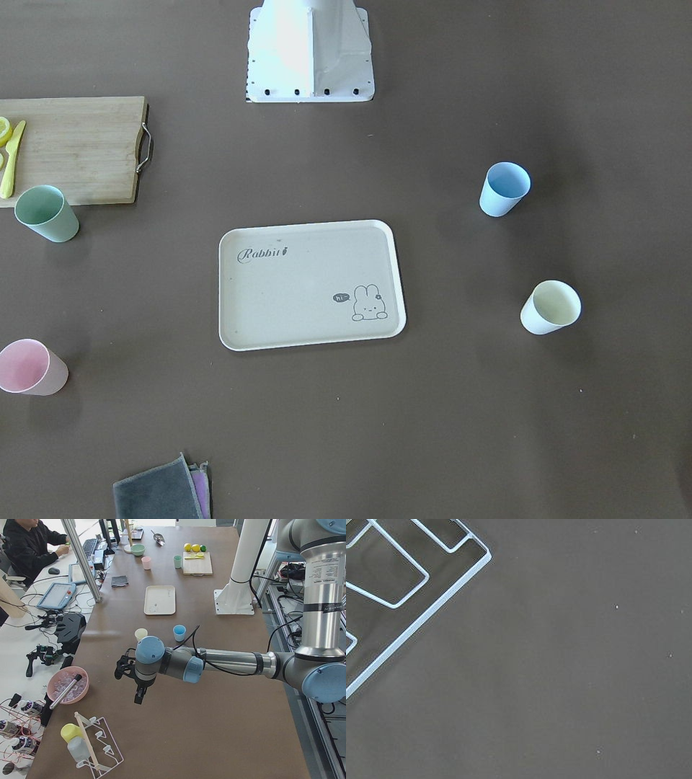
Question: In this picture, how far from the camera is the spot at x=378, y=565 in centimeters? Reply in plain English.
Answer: Judging by eye, the spot at x=378, y=565 is 44.7 cm from the camera.

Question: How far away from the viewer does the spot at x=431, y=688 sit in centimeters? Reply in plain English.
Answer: The depth at the spot at x=431, y=688 is 42.2 cm.

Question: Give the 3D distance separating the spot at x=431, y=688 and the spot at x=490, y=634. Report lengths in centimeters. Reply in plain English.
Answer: The distance of the spot at x=431, y=688 from the spot at x=490, y=634 is about 7.2 cm.

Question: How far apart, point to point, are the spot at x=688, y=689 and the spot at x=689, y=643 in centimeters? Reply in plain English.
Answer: The distance from the spot at x=688, y=689 to the spot at x=689, y=643 is 4.3 cm.

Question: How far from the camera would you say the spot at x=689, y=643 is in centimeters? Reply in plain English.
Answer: The distance between the camera and the spot at x=689, y=643 comes out to 40.3 cm.

